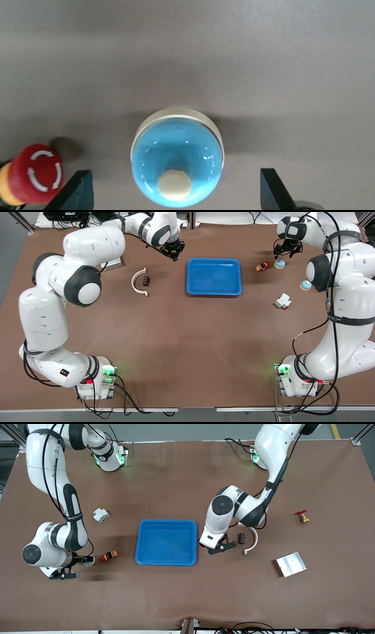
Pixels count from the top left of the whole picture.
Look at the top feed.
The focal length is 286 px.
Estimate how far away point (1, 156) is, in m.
0.199
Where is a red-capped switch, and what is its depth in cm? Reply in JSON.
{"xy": [31, 177], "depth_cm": 17.3}
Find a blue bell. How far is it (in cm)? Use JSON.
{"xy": [176, 156], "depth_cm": 16.1}
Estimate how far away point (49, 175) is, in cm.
18.5
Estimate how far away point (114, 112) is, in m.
0.194
